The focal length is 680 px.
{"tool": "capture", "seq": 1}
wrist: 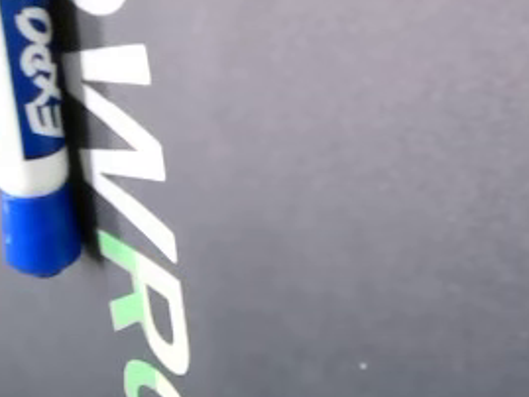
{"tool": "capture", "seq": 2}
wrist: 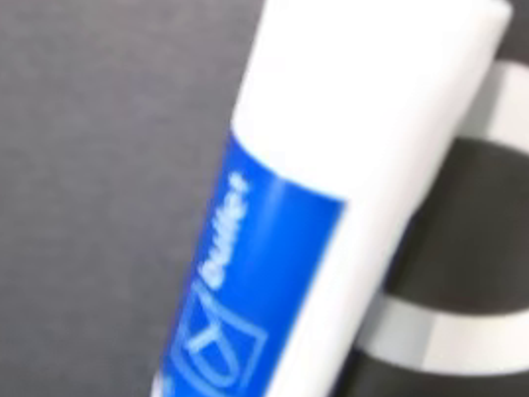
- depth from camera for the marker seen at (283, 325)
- 0.057 metres
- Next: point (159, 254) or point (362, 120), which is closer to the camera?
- Point (362, 120)
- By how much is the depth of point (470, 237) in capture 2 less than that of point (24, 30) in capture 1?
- 0.085 metres
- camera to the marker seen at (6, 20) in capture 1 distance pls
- 0.152 metres
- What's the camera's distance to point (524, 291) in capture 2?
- 0.072 metres
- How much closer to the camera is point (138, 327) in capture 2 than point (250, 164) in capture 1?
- 0.043 metres
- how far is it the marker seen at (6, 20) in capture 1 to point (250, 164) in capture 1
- 0.065 metres
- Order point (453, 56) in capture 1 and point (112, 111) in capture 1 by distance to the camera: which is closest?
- Point (453, 56) in capture 1
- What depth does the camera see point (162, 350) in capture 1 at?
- 0.186 metres
